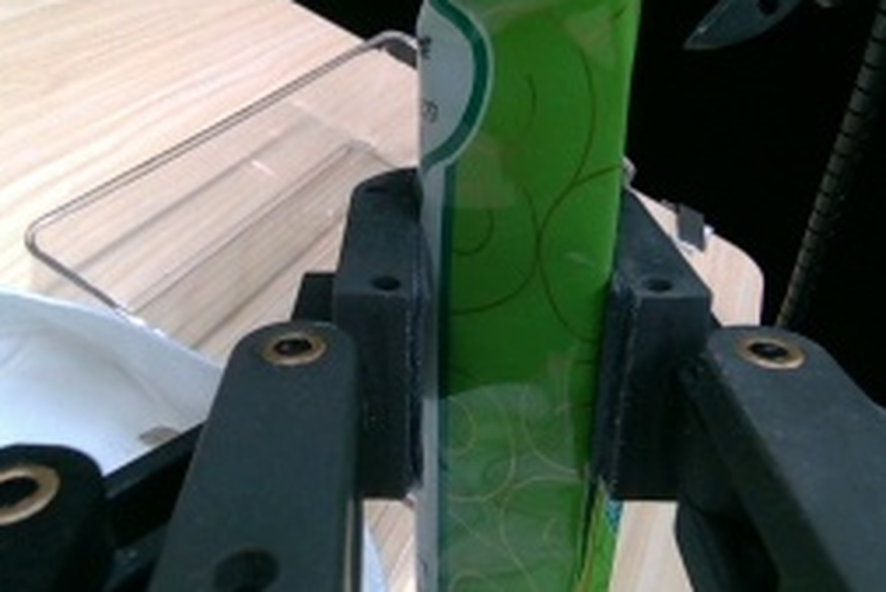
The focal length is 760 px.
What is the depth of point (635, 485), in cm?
8.5
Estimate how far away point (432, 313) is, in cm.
8.7
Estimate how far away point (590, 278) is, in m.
0.083
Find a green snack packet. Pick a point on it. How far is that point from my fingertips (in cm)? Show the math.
Where the fingertips would meet: at (502, 288), depth ≈ 11.4 cm
Green snack packet: at (527, 22), depth ≈ 7.4 cm
Ahead = object depth - fingertip depth = 7.4 - 11.4 = -4.0 cm
Right of the fingertips ≈ -0.1 cm
Down from the fingertips ≈ -2.9 cm
Straight-line distance = √(ahead² + right² + down²) = √((-4.0)² + (-0.1)² + (-2.9)²) = 4.9 cm
